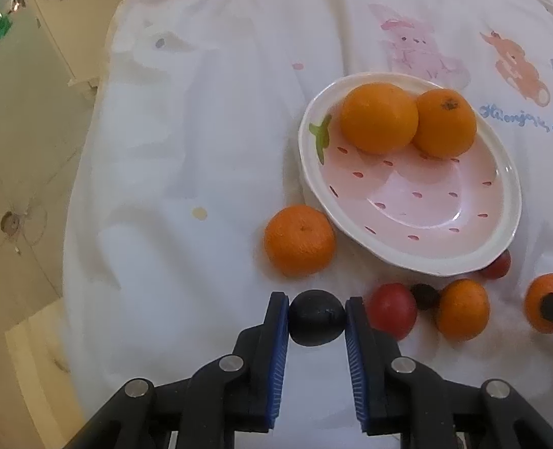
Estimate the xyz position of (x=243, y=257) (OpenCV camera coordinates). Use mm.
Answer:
(-21, 21, 200)

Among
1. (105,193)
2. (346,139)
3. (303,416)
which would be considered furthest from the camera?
(346,139)

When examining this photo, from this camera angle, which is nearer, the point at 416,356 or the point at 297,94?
the point at 416,356

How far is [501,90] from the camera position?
27.8 cm

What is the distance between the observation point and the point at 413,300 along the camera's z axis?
186 millimetres

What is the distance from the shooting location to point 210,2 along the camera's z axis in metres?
0.285

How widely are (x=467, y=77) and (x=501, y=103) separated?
0.162 feet

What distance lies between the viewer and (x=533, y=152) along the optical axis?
0.247 meters

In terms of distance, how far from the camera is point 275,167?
22.9cm

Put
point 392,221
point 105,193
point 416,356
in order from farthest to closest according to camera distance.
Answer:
1. point 392,221
2. point 105,193
3. point 416,356

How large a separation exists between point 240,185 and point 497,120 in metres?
0.273

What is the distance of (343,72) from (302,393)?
27.6 cm

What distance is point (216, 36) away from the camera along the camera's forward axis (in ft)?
0.852

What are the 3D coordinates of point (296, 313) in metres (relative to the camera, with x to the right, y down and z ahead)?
(0.007, 0.032, 0.110)

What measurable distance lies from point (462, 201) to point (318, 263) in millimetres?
149

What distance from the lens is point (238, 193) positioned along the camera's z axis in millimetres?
216

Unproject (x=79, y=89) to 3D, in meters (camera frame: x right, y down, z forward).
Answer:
(-0.640, -0.421, 0.790)

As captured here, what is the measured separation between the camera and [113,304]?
17.9 cm

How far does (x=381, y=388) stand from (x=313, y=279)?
13.4cm

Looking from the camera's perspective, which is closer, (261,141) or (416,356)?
(416,356)

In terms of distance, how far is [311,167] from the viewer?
0.217m

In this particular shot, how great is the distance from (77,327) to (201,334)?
0.363 ft

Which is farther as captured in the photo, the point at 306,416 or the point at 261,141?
the point at 261,141
